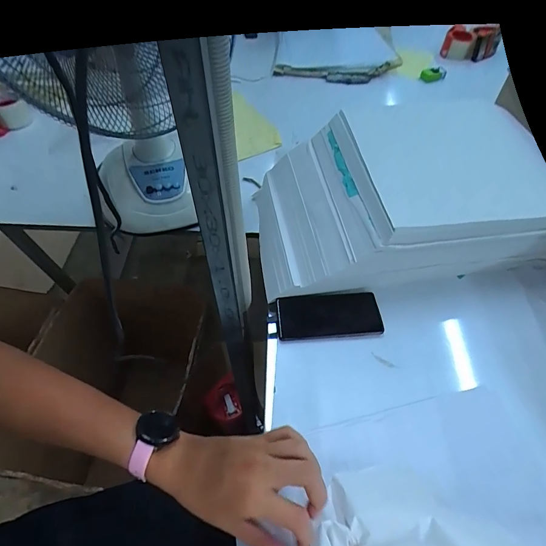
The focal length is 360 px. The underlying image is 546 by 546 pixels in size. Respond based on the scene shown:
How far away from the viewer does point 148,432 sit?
0.383m

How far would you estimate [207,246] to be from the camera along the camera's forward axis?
1.379 feet

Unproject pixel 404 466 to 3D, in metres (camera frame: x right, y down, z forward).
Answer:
(0.162, 0.238, 0.441)

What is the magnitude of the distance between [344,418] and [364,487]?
0.084 metres

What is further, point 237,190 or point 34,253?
point 34,253

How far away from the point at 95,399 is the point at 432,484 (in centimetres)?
40.5

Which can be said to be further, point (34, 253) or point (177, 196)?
point (34, 253)

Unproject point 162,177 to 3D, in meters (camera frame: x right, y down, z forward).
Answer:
(-0.223, -0.192, 0.722)

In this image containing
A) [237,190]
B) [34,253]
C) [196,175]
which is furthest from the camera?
[34,253]

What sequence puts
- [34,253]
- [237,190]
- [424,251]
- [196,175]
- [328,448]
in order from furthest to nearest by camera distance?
[34,253], [424,251], [328,448], [237,190], [196,175]

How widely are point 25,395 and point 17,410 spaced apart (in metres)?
0.017

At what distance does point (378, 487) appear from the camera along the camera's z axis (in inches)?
16.56

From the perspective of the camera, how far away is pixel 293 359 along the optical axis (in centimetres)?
52.8

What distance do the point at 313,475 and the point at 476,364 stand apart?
323mm

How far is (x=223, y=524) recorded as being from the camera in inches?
14.07

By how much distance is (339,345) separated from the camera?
54.3 cm

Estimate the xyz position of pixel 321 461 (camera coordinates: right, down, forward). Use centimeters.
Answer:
(6.0, 23.4, 44.6)

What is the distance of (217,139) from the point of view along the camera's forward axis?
297 millimetres

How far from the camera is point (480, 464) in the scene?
1.472 feet

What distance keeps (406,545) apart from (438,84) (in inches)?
45.80

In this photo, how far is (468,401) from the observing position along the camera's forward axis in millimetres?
498

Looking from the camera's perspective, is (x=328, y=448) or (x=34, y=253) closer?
(x=328, y=448)

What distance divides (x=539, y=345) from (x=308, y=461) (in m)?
0.418
